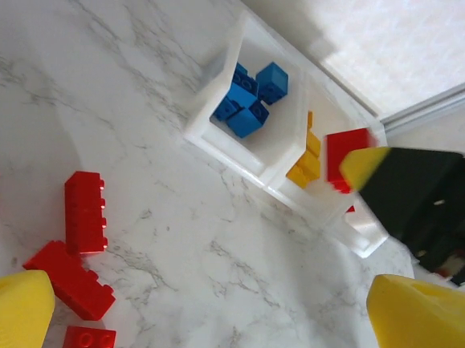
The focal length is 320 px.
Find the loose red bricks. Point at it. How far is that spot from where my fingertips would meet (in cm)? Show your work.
Where the fingertips would meet: at (210, 289), depth ≈ 9.5 cm
Loose red bricks: at (86, 212), depth ≈ 23.6 cm
Ahead = object depth - fingertip depth = 23.6 - 9.5 = 14.1 cm
Right of the fingertips ≈ -9.2 cm
Down from the fingertips ≈ -1.3 cm
Distance = √(ahead² + right² + down²) = √(14.1² + (-9.2)² + (-1.3)²) = 16.9 cm
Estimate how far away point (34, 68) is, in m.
0.275
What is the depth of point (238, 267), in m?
0.358
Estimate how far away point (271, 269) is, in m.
0.392
